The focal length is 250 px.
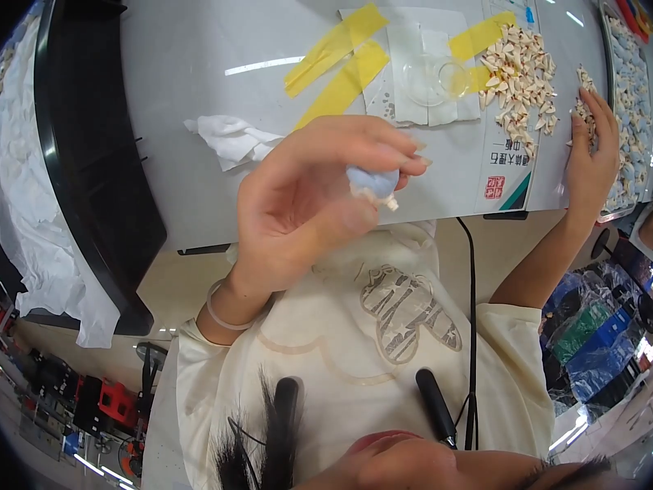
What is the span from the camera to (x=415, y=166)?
104 millimetres

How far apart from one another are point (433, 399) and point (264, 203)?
18.5 cm

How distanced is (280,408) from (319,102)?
0.711 ft

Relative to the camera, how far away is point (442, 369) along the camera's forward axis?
0.18 meters

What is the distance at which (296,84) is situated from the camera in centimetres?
13.3

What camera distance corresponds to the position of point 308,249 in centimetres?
11.6

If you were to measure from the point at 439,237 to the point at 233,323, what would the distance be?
138.3cm

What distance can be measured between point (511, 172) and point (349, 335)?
208 mm

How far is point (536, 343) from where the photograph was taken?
208 mm

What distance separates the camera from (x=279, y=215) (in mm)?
127

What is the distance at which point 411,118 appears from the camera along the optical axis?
0.14m

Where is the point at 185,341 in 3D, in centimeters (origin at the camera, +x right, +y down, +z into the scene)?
(-18.8, 12.9, 27.8)

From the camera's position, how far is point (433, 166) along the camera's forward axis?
172 mm

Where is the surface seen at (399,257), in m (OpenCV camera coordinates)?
(0.091, 0.016, 0.303)

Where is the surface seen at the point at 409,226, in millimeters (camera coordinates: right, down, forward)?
(115, -26, 335)

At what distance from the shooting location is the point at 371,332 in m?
0.21

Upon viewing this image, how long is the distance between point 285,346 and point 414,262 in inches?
7.48
